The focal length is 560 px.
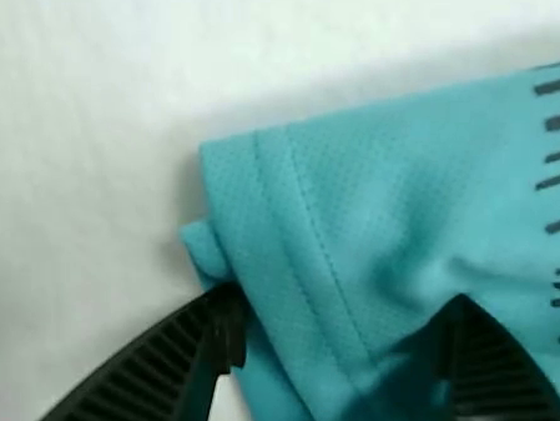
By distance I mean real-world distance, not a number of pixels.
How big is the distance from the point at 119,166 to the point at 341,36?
0.174 ft

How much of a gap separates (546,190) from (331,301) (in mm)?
45

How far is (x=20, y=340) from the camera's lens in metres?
0.129

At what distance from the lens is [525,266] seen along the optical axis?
0.355 ft

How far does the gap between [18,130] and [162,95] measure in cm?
3.1

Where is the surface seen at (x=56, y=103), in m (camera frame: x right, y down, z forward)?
(-0.046, -0.022, 0.116)

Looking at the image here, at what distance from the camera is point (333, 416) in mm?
118

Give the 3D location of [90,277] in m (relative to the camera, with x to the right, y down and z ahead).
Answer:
(-0.042, 0.015, 0.125)

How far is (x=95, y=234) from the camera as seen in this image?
0.403 ft

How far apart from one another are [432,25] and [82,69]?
0.232ft

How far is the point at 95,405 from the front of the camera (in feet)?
0.285

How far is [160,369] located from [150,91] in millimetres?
56

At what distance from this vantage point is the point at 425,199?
10.2 centimetres

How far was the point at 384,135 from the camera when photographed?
9.9 cm

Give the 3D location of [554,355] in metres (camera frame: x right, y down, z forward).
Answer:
(0.056, 0.030, 0.117)

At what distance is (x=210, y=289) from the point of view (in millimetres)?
116

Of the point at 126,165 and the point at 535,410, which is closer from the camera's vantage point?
the point at 535,410

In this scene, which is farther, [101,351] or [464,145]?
[101,351]

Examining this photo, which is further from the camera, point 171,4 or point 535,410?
point 171,4

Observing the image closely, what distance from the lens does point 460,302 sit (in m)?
0.109

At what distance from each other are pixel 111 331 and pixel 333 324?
53 mm
